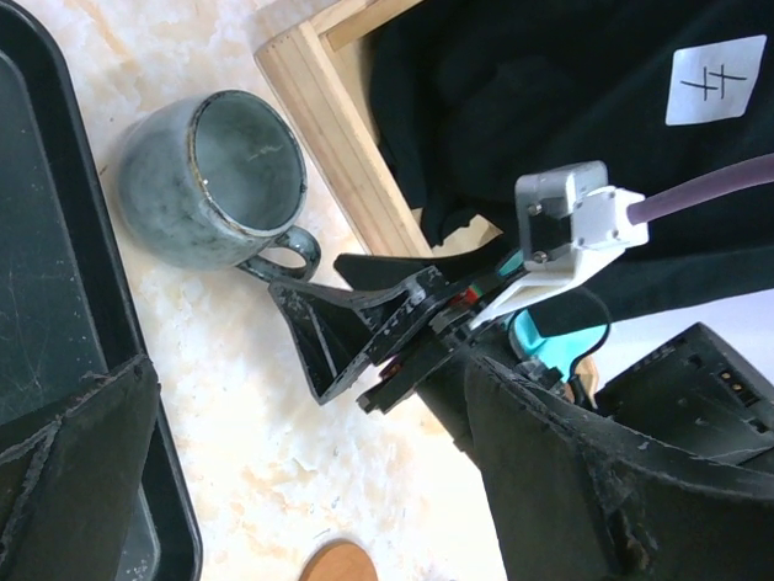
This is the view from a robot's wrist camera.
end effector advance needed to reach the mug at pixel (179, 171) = 0.13 m.
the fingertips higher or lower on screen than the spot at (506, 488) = Higher.
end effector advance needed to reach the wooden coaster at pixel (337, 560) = 0.02 m.
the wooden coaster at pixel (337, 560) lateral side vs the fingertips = Right.
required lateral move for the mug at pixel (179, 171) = Left.
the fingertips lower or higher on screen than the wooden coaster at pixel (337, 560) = Higher.
